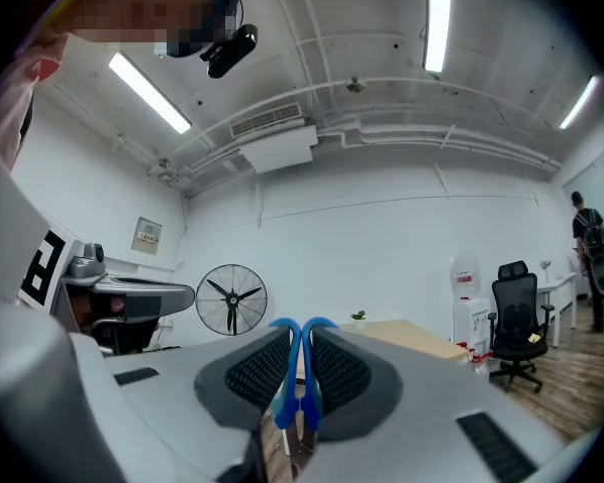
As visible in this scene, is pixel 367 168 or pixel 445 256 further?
pixel 367 168

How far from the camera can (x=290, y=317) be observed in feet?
5.071

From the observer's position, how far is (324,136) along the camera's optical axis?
6.197 feet

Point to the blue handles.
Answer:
(301,373)

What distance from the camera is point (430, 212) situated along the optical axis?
1.463 meters

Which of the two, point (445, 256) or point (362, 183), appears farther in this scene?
point (362, 183)

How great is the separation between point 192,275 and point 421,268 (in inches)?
122.42

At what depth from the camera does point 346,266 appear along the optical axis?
1556 mm

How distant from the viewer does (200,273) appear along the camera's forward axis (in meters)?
2.063

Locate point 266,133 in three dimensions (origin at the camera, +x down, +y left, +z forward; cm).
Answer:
(-126.0, 41.5, 156.9)

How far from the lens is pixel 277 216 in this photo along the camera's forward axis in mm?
1992

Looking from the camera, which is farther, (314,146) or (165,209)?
(165,209)

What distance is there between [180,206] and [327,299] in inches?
117.96

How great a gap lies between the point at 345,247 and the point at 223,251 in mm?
1667

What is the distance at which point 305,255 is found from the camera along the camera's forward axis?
1.718 metres

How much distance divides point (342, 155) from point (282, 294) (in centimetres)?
206.9

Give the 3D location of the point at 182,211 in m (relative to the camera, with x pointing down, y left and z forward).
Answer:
(-0.602, 2.250, 2.454)

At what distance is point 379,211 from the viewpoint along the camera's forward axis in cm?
164.4
